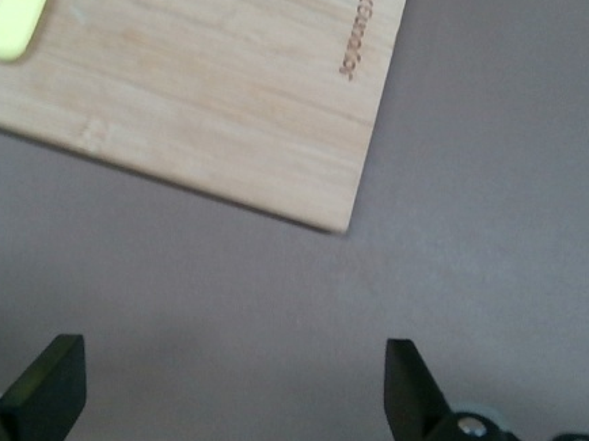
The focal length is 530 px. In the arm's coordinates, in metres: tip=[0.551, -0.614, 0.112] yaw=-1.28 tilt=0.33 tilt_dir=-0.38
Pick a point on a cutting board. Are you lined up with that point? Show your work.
Cutting board: pixel (212, 48)
Going straight down, the gripper lands at: (203, 325)
Offset right in the picture ≈ 0.004 m
Offset up in the picture ≈ 0.148 m
Picture right, in the arm's axes = (cos(yaw), sin(yaw)) = (cos(-1.28), sin(-1.28)) = (0.287, -0.958)
Picture up, in the arm's axes = (-sin(yaw), cos(yaw)) = (0.958, 0.287)
Move = offset right × picture right + offset up × picture up = 0.004 × (0.287, -0.958) + 0.148 × (0.958, 0.287) = (0.143, 0.039) m
New position = tip + move = (0.551, -0.614) + (0.143, 0.039) = (0.694, -0.575) m
Distance to move = √(0.143² + 0.039²) = 0.148 m
Lined up (within 0.02 m)? 0.148 ≥ 0.02, so no
